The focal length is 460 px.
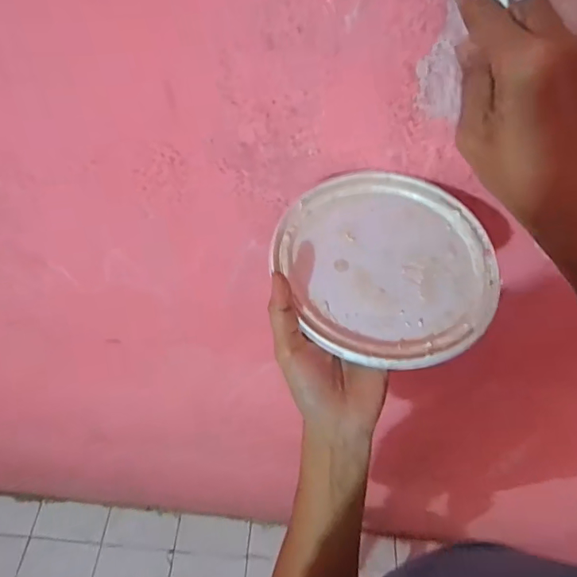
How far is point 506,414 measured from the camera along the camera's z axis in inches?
54.45

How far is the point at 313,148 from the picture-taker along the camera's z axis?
1.327 ft

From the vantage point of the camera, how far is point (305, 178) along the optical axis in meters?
0.43

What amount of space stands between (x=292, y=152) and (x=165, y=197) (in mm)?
145

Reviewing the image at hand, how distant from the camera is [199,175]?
445 mm

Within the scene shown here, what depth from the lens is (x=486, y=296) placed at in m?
0.35

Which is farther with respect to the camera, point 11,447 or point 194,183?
point 11,447

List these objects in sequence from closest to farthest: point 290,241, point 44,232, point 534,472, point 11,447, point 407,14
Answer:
point 407,14 < point 290,241 < point 44,232 < point 534,472 < point 11,447

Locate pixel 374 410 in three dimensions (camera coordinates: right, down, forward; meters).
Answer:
(0.061, 0.086, 0.327)

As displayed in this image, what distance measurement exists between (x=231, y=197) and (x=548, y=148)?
305 mm

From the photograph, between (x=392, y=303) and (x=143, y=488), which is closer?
(x=392, y=303)

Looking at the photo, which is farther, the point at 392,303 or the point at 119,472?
the point at 119,472

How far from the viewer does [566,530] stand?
4.815 ft

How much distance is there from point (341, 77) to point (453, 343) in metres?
0.21

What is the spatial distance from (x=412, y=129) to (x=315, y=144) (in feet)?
0.27

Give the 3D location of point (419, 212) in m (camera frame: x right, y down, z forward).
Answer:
(0.113, -0.066, 0.400)

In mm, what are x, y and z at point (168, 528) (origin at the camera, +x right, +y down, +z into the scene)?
(-534, 1066, 2052)

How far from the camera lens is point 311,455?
345mm

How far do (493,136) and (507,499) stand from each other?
1695 millimetres

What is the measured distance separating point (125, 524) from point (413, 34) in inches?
87.36

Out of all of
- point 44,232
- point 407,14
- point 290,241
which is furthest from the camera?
point 44,232

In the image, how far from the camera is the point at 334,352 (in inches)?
13.05

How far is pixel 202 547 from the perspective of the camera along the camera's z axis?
1955mm
